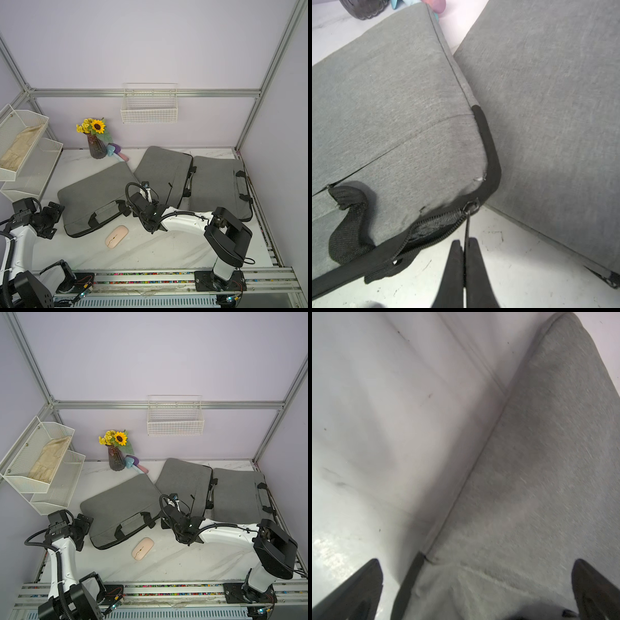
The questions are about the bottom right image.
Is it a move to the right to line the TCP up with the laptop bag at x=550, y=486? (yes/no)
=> Yes
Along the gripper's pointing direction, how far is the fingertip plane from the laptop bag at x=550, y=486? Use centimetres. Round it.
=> 7 cm
